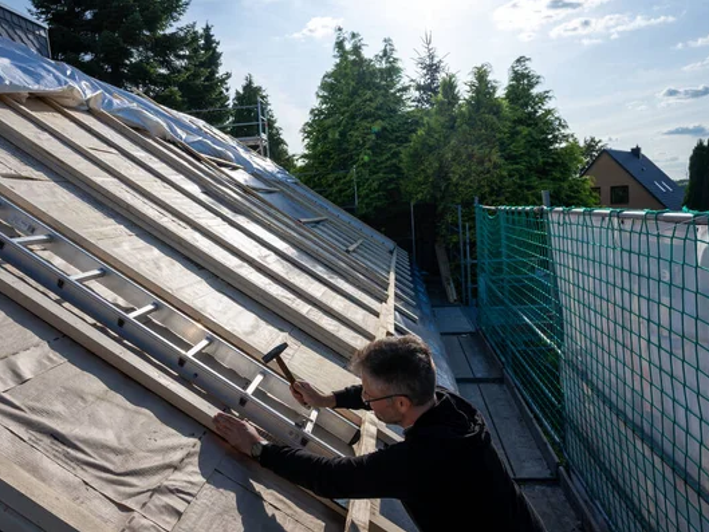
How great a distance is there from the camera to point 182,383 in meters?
2.15

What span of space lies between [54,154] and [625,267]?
373cm

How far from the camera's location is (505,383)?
695 cm

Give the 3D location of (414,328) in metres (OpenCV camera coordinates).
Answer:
(0.62, 0.65, 5.48)

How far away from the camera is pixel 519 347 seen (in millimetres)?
6565

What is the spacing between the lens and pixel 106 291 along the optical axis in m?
2.51

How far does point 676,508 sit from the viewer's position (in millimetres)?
2724

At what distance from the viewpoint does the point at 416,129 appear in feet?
55.8

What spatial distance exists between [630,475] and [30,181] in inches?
159

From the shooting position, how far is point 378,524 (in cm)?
198

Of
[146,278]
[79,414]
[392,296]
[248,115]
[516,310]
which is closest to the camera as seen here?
[79,414]

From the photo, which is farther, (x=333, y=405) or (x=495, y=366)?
(x=495, y=366)

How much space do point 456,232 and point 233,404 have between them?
12804mm

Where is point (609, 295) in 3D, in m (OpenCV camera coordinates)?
(1.66, 0.19, 3.49)

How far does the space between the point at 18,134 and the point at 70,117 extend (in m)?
1.41

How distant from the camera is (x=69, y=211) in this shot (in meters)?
2.99

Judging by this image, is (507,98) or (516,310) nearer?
(516,310)

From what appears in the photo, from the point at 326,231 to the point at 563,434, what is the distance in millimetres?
4249

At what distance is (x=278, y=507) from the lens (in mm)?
1818

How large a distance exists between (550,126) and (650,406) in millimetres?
14030

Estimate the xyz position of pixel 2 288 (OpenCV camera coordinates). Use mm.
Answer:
(-1398, 90, 2046)

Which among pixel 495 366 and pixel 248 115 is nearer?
pixel 495 366

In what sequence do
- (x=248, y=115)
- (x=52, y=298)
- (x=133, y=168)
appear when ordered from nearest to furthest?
1. (x=52, y=298)
2. (x=133, y=168)
3. (x=248, y=115)
